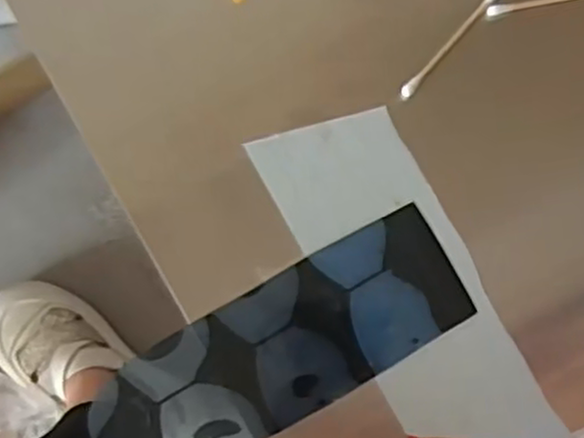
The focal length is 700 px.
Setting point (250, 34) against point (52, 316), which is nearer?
point (250, 34)

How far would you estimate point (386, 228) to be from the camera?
325mm

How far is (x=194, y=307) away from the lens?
322 millimetres

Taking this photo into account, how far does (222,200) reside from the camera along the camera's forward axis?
0.331 m

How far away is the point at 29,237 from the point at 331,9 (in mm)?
543

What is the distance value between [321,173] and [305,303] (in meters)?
0.060

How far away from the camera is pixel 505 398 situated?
30.5 centimetres

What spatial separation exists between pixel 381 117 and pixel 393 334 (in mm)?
101

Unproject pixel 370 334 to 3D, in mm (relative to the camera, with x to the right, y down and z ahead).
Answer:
(36, 53, 316)

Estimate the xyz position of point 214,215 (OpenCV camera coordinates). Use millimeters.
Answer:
(-34, -1, 330)

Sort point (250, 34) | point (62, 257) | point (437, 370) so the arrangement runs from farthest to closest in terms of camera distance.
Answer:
1. point (62, 257)
2. point (250, 34)
3. point (437, 370)

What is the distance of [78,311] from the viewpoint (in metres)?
0.746

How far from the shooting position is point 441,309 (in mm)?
316

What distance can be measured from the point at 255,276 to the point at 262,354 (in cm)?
3.5

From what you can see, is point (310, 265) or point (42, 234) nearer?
point (310, 265)

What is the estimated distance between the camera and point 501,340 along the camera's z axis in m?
0.309

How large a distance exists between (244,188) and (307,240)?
0.122ft

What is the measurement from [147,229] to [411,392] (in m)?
0.140

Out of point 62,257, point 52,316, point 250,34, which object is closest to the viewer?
point 250,34

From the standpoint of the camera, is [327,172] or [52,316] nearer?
[327,172]

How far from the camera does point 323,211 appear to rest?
0.326 meters

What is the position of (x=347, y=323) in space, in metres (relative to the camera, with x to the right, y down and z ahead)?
(0.026, 0.048, 0.317)

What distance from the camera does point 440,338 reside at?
31.1cm
